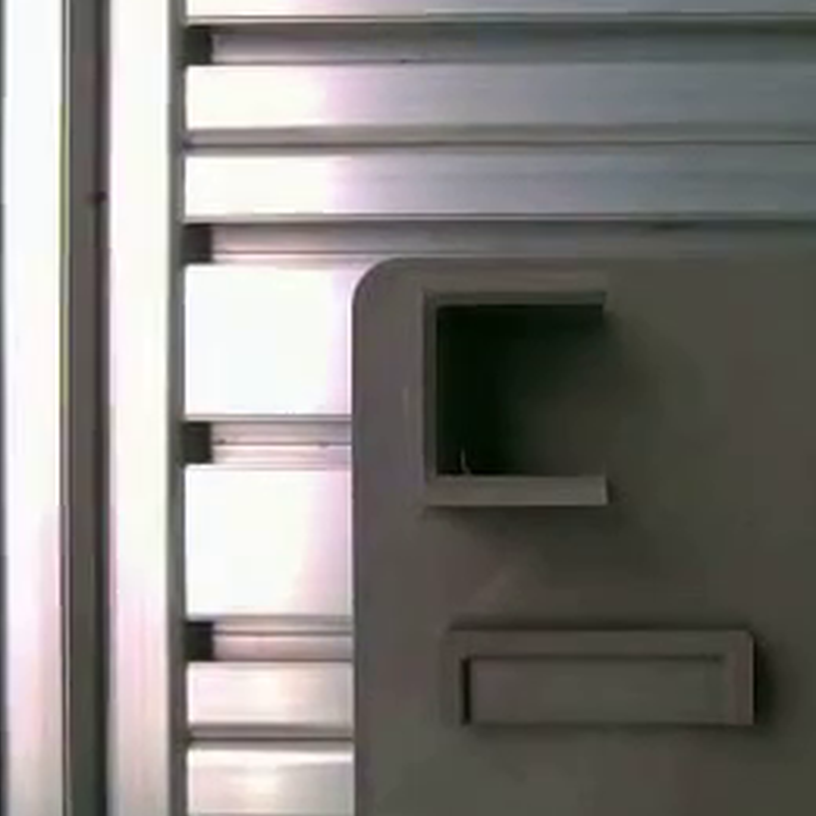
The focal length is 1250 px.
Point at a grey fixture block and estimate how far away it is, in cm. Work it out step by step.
Pixel: (510, 676)
Edge pixels: (447, 677), (751, 677)
Span in the image = 751 - 447 = 304 px
Actual span ~ 5.6 cm
Distance from the camera = focal length * actual span / span in the image = 1250 * 5.6 / 304 = 23.0 cm
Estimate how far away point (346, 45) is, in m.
0.249
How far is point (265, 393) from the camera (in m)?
0.248
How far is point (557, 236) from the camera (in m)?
0.248
